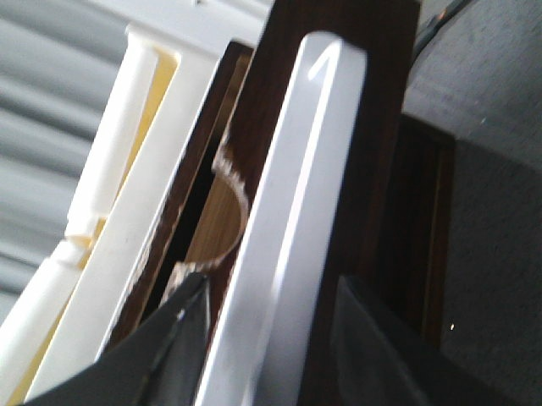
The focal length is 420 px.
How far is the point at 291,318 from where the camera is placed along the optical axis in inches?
4.78

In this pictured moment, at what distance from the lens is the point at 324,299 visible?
0.142 meters

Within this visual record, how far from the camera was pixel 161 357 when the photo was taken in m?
0.073

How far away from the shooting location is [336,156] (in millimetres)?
139

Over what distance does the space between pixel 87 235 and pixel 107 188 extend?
0.104ft

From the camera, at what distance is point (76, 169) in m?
0.812

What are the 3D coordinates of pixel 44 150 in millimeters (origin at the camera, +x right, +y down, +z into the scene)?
(-429, -68, 796)

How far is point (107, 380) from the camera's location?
2.62 inches

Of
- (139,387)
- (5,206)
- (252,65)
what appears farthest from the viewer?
(5,206)

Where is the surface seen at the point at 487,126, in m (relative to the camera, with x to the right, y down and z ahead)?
(0.169, -0.047, 0.330)

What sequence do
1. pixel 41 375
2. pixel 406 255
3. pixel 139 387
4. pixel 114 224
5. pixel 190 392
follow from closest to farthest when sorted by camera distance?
pixel 139 387 < pixel 190 392 < pixel 41 375 < pixel 114 224 < pixel 406 255

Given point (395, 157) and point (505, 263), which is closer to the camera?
point (505, 263)

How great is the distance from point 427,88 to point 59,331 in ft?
1.332

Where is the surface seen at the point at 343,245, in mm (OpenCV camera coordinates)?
(27, 22, 157)

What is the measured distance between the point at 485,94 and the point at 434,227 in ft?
0.407

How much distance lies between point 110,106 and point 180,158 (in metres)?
0.063

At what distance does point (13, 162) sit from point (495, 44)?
0.768 metres

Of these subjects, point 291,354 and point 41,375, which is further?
point 41,375

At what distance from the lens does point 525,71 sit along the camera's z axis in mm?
311

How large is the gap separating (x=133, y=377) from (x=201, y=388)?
5.6 cm

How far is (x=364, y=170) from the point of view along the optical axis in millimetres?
169

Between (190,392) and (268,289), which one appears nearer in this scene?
(190,392)

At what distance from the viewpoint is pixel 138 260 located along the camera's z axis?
0.841 ft
